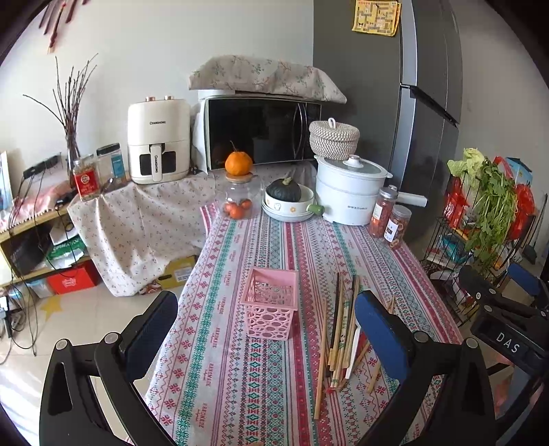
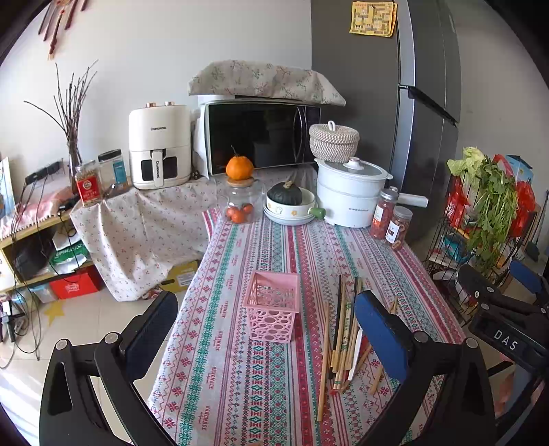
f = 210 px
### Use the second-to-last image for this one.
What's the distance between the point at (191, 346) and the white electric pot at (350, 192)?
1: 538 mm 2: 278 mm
1

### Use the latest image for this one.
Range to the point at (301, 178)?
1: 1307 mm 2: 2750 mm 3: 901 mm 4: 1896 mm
3

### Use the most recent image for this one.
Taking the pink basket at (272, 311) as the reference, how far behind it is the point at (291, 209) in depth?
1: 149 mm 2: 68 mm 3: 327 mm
3

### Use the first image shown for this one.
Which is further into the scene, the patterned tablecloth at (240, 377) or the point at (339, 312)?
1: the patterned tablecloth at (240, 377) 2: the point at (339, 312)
2

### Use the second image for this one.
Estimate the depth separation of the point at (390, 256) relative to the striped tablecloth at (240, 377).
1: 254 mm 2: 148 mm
1

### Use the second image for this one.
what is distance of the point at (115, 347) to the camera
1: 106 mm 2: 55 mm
2

